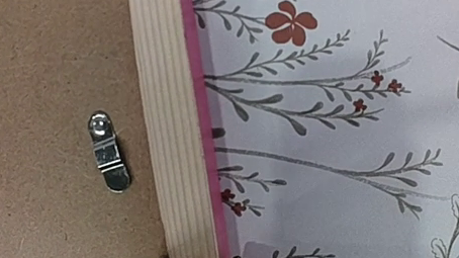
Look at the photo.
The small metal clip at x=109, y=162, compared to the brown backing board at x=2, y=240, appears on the right side in the image.
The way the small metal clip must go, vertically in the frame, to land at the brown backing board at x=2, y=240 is down.
